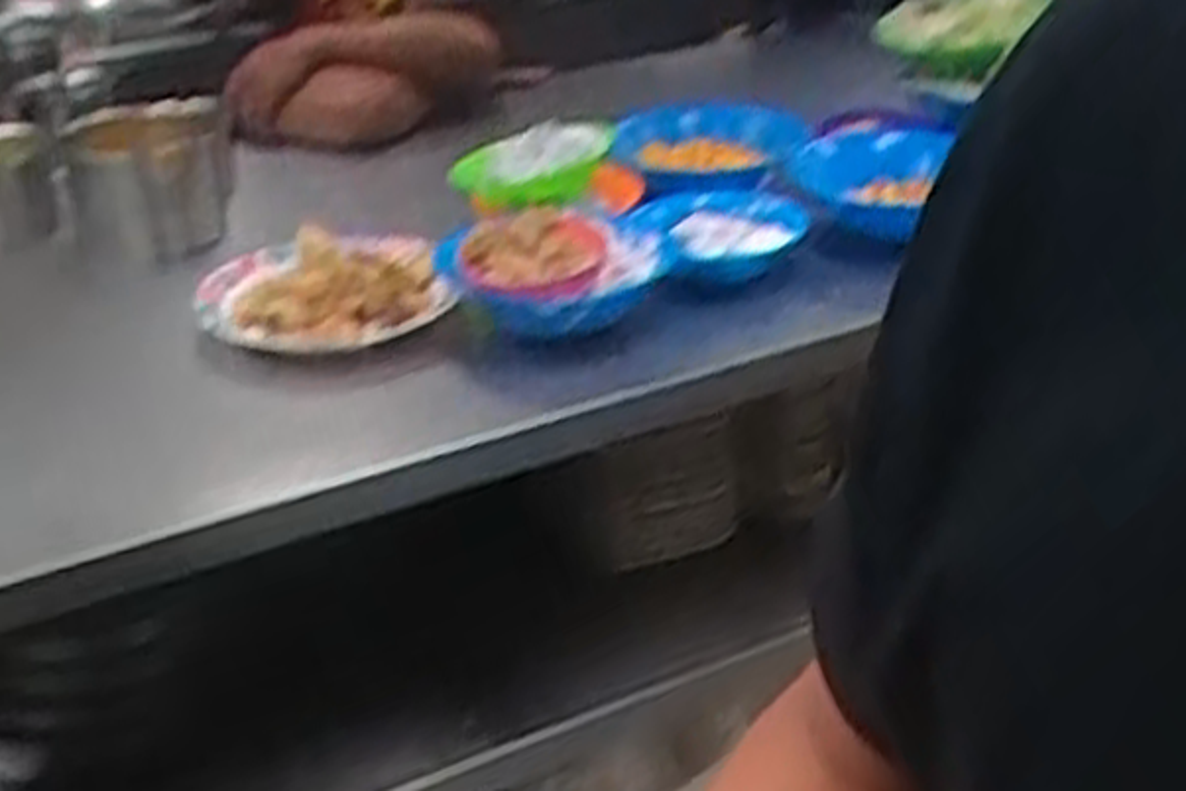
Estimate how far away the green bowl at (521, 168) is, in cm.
149.9
